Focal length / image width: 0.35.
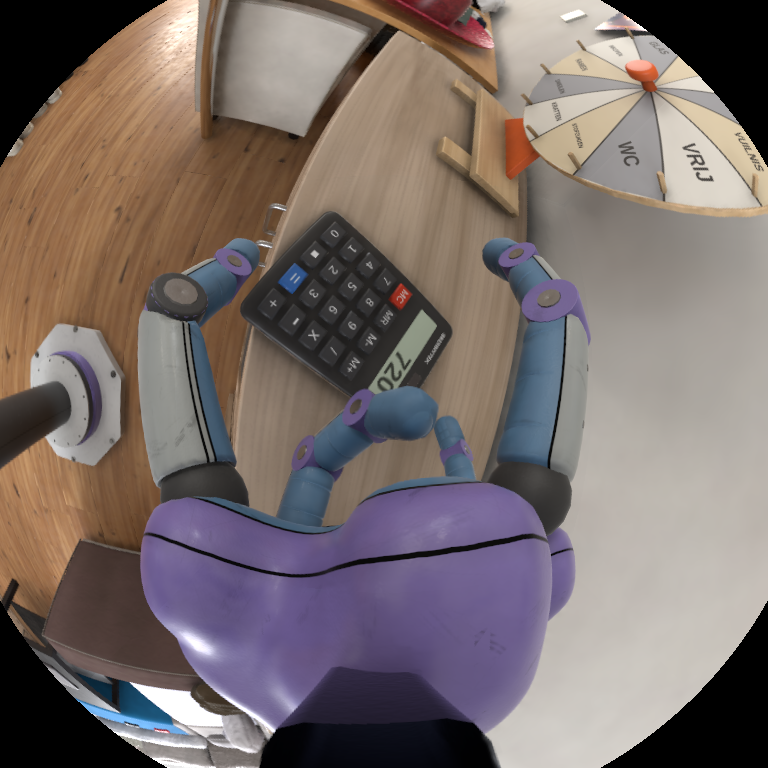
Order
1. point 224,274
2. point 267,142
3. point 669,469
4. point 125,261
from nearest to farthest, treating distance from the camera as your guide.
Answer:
point 224,274, point 669,469, point 125,261, point 267,142

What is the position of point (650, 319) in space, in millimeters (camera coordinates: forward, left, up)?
(170, -277, 67)

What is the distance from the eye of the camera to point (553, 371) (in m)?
0.059

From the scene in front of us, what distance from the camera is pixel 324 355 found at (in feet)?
0.558

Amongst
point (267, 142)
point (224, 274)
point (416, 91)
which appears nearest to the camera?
point (224, 274)

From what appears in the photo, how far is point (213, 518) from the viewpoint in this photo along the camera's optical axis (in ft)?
0.123

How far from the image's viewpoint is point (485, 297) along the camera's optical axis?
0.874 feet

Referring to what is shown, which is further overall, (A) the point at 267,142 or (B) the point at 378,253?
(A) the point at 267,142

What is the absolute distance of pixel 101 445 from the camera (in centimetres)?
55.0

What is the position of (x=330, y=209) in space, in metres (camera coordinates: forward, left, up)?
(0.169, 0.041, 0.132)

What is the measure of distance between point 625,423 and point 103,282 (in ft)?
4.413

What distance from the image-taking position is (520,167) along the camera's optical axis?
214 millimetres

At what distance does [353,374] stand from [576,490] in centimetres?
26.6

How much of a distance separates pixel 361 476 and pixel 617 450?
260mm

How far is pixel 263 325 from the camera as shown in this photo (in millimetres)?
151

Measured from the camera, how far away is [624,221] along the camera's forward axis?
0.183 m

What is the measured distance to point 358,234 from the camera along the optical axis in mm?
170

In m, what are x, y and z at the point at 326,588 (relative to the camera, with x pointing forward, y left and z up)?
(0.029, 0.008, -0.029)

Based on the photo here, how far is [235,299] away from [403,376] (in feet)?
2.817

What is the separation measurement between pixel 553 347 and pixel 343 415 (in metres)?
0.095

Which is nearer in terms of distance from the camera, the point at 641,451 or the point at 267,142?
the point at 641,451

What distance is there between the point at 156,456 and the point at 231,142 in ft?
4.189

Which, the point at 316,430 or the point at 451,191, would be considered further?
the point at 451,191
